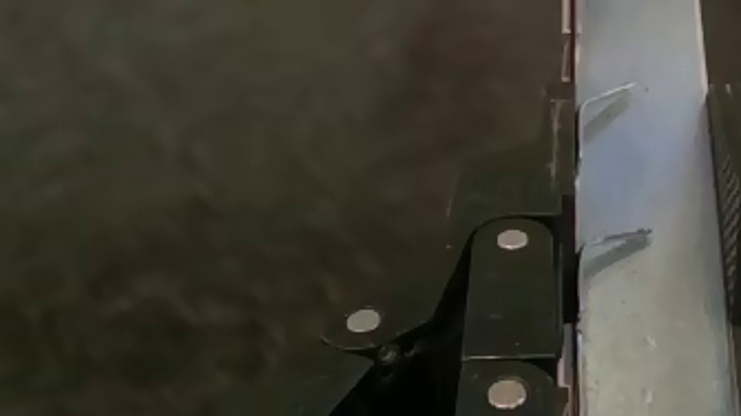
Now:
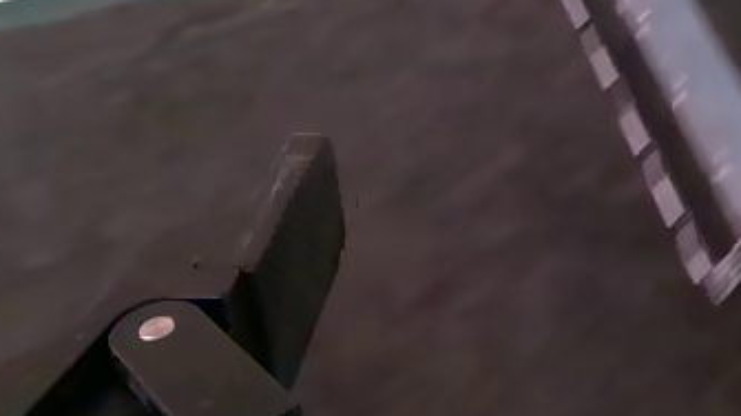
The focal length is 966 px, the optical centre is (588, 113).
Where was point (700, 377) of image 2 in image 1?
out of view
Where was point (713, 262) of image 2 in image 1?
hidden
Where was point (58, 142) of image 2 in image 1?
out of view
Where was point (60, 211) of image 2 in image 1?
out of view
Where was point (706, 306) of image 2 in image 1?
out of view
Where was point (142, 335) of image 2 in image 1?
on the gripper
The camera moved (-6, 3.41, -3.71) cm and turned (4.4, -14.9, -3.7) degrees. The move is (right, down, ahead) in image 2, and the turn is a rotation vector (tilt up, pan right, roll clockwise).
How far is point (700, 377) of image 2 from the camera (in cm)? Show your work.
Match in image 1: out of view, so can't triangulate
Estimated depth ≈ 26.0 cm
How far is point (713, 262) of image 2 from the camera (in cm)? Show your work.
Match in image 1: hidden, so can't triangulate
Estimated depth ≈ 27.5 cm
